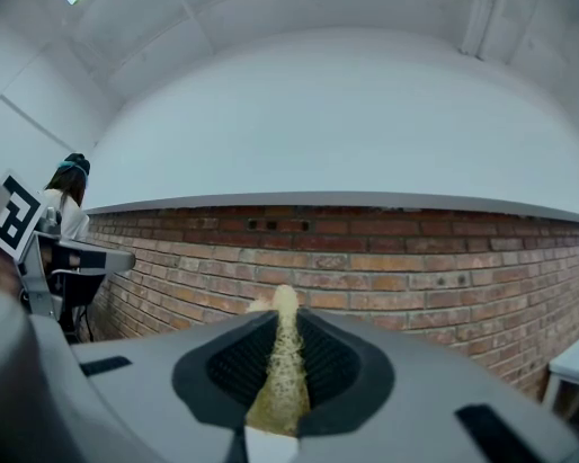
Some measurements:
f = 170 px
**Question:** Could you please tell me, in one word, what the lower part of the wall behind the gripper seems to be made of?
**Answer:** Brick

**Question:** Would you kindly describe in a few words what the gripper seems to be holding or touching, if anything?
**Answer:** A fuzzy, pale yellow object

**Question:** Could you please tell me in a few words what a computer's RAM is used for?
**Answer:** Temporarily storing data in use

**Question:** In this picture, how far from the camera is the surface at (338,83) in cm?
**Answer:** ~56.0 centimetres

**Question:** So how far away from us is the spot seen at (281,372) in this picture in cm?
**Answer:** ~9.1 centimetres

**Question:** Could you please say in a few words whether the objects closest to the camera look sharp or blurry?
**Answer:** Somewhat blurry

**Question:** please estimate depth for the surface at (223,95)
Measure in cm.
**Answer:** ~70.5 centimetres

